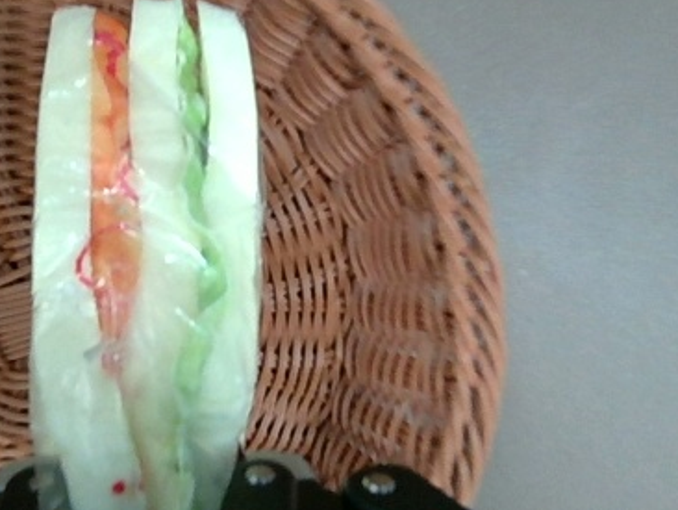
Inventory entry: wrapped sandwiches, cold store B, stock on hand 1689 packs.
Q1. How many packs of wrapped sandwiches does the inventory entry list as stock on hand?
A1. The entry lists 1689 packs on hand.

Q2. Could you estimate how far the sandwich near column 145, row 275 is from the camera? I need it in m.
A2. 0.122 metres

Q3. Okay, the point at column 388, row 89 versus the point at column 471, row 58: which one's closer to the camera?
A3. the point at column 388, row 89

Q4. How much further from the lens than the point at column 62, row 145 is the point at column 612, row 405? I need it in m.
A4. 0.179 metres

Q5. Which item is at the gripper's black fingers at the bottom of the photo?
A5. The wrapped sandwich

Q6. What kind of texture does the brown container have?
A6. A woven wicker texture

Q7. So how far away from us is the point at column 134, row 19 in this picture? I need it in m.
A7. 0.132 metres

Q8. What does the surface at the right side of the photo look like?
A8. A plain grey surface

